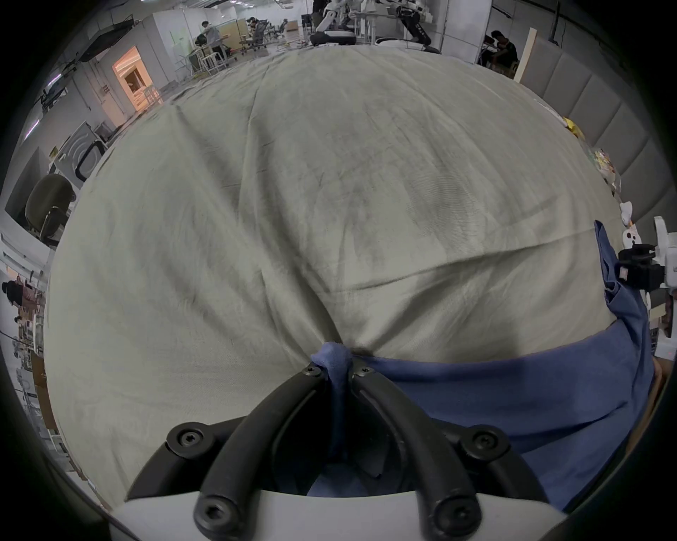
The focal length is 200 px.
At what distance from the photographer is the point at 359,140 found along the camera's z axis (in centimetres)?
13.7

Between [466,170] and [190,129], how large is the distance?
1.053 ft

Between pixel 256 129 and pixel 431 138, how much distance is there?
16.1 cm

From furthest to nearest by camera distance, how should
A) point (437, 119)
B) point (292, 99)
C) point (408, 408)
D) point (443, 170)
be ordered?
1. point (292, 99)
2. point (437, 119)
3. point (443, 170)
4. point (408, 408)

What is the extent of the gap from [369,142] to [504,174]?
0.127 m

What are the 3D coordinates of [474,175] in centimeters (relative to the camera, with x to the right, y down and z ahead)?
(10.9, -7.7, 12.5)

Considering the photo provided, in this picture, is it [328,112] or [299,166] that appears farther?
[328,112]

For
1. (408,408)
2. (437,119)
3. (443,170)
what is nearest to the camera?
(408,408)

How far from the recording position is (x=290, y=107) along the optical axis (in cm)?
16.3

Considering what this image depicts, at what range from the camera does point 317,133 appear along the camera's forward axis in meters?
0.142

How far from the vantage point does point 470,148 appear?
5.37 inches

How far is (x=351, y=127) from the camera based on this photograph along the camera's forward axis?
5.66 inches

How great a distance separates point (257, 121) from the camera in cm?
15.7

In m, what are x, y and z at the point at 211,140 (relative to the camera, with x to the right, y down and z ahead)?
(-0.134, -0.137, 0.153)

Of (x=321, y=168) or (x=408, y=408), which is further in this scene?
(x=321, y=168)

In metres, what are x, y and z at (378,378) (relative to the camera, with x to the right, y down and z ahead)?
(0.019, 0.050, 0.084)

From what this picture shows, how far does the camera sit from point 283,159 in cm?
13.4

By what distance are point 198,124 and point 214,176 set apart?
0.508ft

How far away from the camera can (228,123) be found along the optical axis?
0.164 m

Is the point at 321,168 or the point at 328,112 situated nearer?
the point at 321,168

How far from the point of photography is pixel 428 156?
13.0cm

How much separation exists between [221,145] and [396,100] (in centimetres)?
19.2

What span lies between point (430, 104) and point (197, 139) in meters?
0.271
